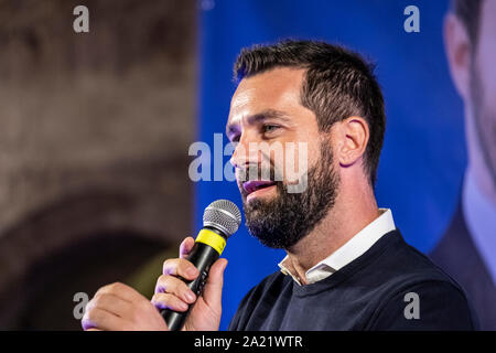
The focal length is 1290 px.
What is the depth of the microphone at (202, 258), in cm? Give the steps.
Opposite edges: (230, 201), (167, 327)
Physical size parallel to the image plane: about 16.0 cm
Apparent size = sqrt((230 - 167)^2 + (327 - 201)^2) = 141 px
Depth = focal length * physical size / apparent size = 1290 * 16.0 / 141 = 146.4 cm
